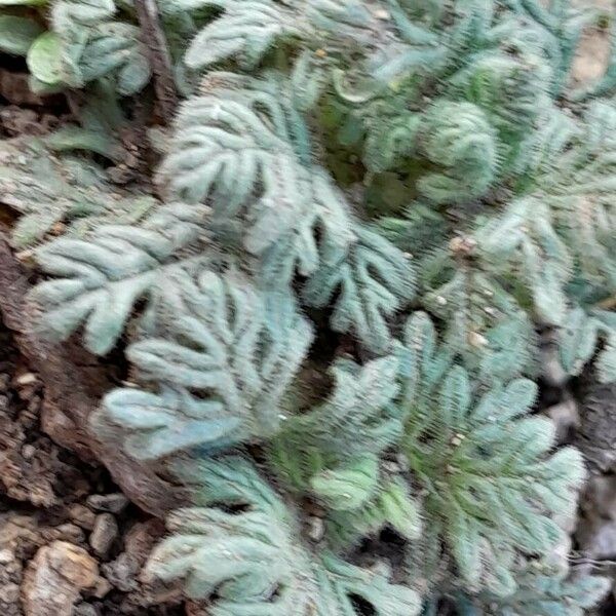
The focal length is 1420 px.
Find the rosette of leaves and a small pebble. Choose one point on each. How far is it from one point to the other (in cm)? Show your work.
Rosette of leaves: pixel (485, 467), depth ≈ 15.5 cm
Small pebble: pixel (104, 534), depth ≈ 16.2 cm
Difference in the image plane ≈ 4.3 cm
Depth difference = 16.2 − 15.5 = 0.7 cm
Distance = √(difference in the image plane² + depth difference²) = √(4.3² + 0.7²) = 4.4 cm
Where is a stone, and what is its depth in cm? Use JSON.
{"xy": [56, 579], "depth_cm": 15.8}
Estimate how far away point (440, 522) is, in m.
0.16
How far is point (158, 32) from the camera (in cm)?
16.1
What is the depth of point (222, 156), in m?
0.14
